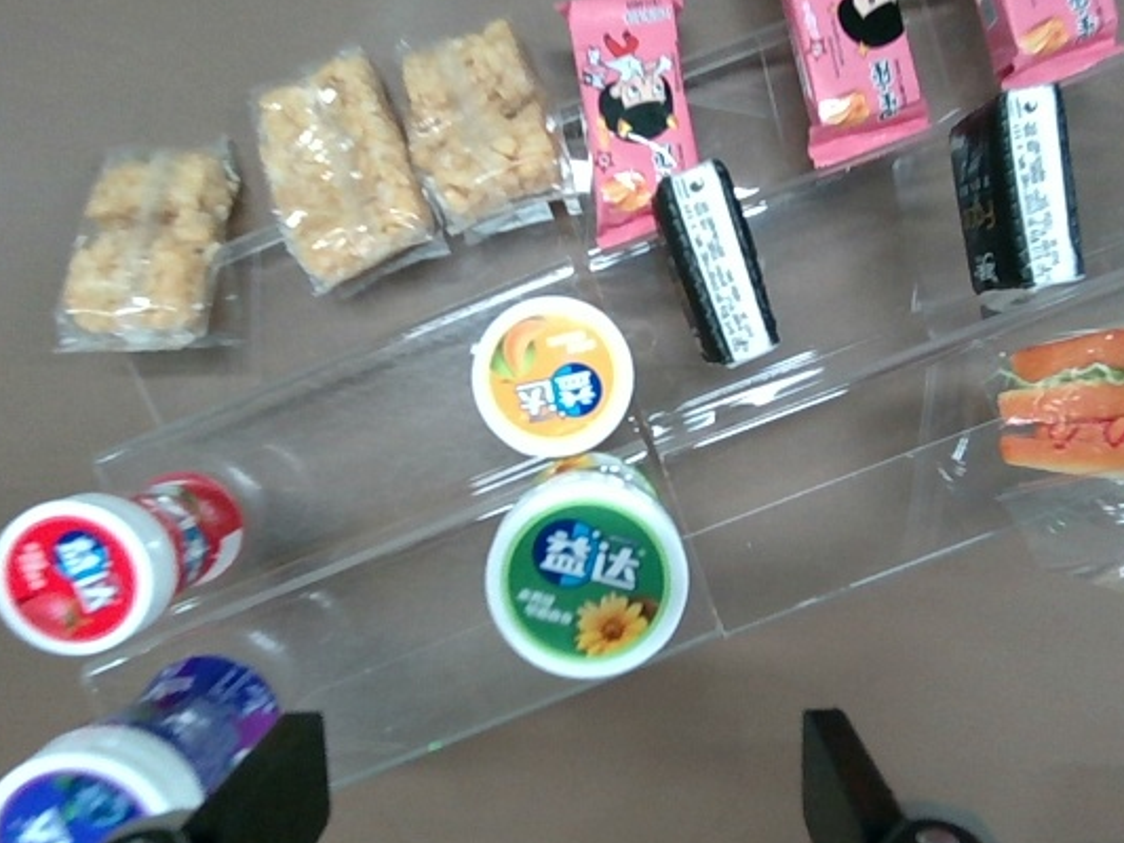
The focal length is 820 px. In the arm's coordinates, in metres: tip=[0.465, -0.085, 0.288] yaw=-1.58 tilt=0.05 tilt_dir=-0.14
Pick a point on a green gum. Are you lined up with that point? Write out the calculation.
Green gum: at (587, 567)
Going straight down, the gripper lands at: (586, 617)
Error right in the picture ≈ 0.001 m
Error up in the picture ≈ 0.014 m
Picture right, in the arm's axes = (cos(yaw), sin(yaw)) = (cos(-1.58), sin(-1.58)) = (-0.009, -1.000)
Picture up, in the arm's axes = (-sin(yaw), cos(yaw)) = (1.000, -0.009)
Move = error right × picture right + error up × picture up = 0.001 × (-0.009, -1.000) + 0.014 × (1.000, -0.009) = (0.014, -0.001) m
New position = tip + move = (0.465, -0.085) + (0.014, -0.001) = (0.479, -0.086) m
Length of the move = √(0.014² + (-0.001)²) = 0.014 m
Lined up (within 0.02 m)? 0.014 < 0.02, so yes
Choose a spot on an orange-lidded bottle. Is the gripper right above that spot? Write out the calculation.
Orange-lidded bottle: at (553, 376)
Going straight down, the gripper lands at: (586, 617)
Error right in the picture ≈ -0.013 m
Error up in the picture ≈ 0.065 m
Picture right, in the arm's axes = (cos(yaw), sin(yaw)) = (cos(-1.58), sin(-1.58)) = (-0.009, -1.000)
Picture up, in the arm's axes = (-sin(yaw), cos(yaw)) = (1.000, -0.009)
Move = error right × picture right + error up × picture up = -0.013 × (-0.009, -1.000) + 0.065 × (1.000, -0.009) = (0.065, 0.012) m
New position = tip + move = (0.465, -0.085) + (0.065, 0.012) = (0.530, -0.073) m
Length of the move = √(0.065² + 0.012²) = 0.066 m
Lined up (within 0.02 m)? 0.066 ≥ 0.02, so no
